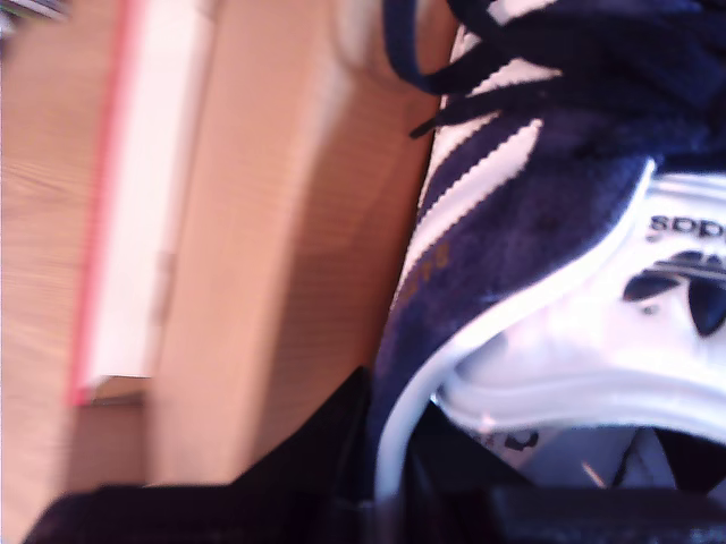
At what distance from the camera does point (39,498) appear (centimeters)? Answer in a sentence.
The distance from the camera to point (39,498) is 39 cm.

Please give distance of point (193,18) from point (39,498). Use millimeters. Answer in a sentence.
From point (193,18) to point (39,498) it is 365 mm.

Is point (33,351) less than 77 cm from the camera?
yes

